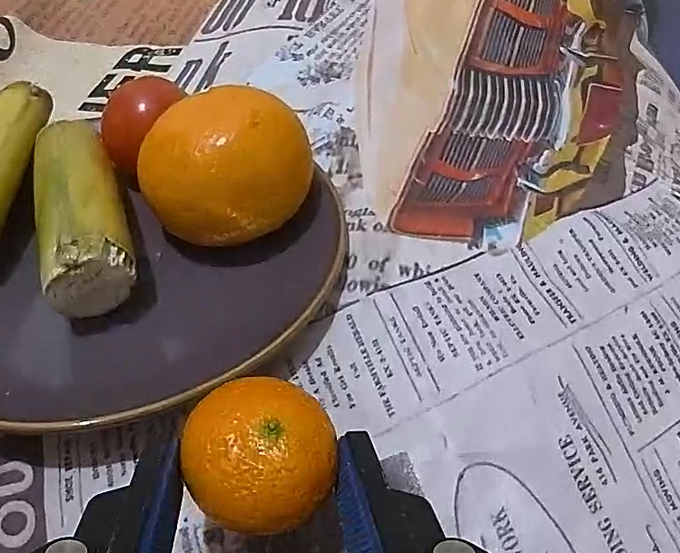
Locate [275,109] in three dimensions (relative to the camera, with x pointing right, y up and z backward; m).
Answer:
(-0.022, 0.061, -0.199)

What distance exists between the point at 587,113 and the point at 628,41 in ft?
0.45

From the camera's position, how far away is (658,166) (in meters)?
0.24

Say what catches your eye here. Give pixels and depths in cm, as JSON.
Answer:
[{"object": "red tomato", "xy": [133, 121], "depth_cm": 22.5}, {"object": "smaller orange", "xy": [258, 454], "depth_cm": 10.5}, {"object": "large orange", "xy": [223, 166], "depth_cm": 18.8}, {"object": "printed newspaper-style cloth", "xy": [587, 348], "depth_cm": 18.1}, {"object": "dark round plate", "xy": [87, 348], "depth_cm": 17.8}]

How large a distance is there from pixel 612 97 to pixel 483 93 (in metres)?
0.08

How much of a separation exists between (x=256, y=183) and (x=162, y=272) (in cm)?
5.3

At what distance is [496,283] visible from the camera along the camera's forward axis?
201mm

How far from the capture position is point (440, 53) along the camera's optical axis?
298 millimetres

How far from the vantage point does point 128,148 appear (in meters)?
0.23

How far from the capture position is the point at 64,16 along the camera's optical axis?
14.14 inches

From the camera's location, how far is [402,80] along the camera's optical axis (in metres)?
0.29

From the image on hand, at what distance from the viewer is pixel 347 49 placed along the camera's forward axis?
30.9cm

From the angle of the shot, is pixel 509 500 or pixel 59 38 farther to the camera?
pixel 59 38

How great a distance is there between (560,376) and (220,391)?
115 millimetres

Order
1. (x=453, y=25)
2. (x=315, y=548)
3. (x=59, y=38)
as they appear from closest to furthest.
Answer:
(x=315, y=548), (x=453, y=25), (x=59, y=38)

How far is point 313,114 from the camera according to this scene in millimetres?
276

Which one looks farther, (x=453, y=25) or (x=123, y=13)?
(x=123, y=13)

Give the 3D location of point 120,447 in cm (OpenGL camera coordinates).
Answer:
(-6.7, -5.3, -15.9)
